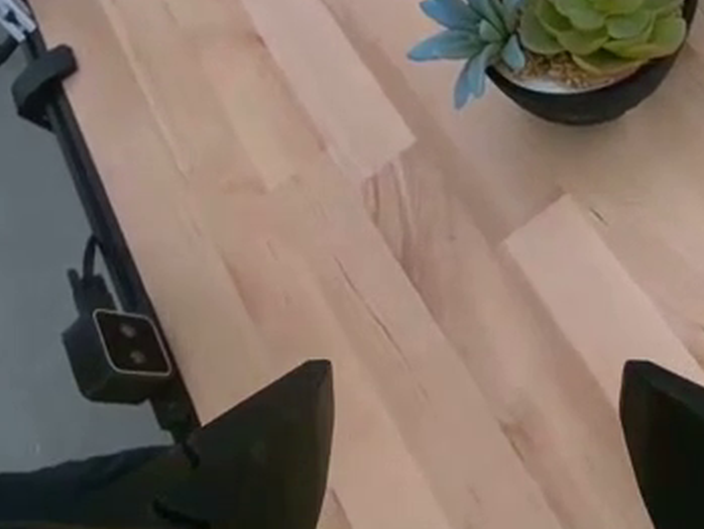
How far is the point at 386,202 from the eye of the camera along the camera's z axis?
0.372m

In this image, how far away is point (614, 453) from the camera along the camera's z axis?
28.6 cm

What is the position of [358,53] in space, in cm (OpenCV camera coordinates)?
(0.5, -12.9, 40.6)

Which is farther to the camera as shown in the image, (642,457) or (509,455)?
(509,455)

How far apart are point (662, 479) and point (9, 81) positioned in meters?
0.608

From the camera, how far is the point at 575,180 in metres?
0.324

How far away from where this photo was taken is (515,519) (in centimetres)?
30.0

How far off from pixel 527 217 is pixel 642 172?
0.198ft

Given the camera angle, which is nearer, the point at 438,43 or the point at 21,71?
the point at 438,43

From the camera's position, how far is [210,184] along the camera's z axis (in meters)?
0.435

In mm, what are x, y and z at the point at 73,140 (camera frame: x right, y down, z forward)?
(-202, -91, 507)

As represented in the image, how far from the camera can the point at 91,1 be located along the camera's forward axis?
0.537 m

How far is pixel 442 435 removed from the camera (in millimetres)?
326

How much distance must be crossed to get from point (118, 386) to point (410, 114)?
222 mm

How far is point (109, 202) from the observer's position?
0.474 m

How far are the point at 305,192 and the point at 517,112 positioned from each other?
13.3 cm

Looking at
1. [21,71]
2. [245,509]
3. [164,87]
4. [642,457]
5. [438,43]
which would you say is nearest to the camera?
[245,509]

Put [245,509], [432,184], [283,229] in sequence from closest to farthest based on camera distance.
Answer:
[245,509] < [432,184] < [283,229]

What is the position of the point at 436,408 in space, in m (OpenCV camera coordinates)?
(0.044, 0.073, 0.330)

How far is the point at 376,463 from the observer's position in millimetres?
338

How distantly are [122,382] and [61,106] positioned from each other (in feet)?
0.844

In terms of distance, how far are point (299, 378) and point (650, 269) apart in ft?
0.815

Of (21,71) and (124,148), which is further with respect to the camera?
(21,71)
